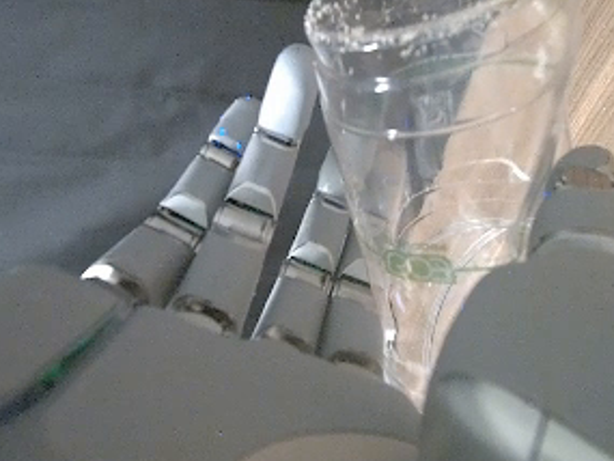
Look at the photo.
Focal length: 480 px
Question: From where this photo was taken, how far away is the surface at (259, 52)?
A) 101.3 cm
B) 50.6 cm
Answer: B)

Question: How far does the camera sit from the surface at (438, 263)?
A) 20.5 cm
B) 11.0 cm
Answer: B)

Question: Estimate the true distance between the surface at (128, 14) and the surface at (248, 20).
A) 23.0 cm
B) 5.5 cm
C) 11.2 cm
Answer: C)

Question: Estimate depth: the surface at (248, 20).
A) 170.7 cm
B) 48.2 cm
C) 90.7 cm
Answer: B)

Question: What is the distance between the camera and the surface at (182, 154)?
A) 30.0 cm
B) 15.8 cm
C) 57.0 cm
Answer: C)

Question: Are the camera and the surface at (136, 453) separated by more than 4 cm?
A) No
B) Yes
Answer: B)

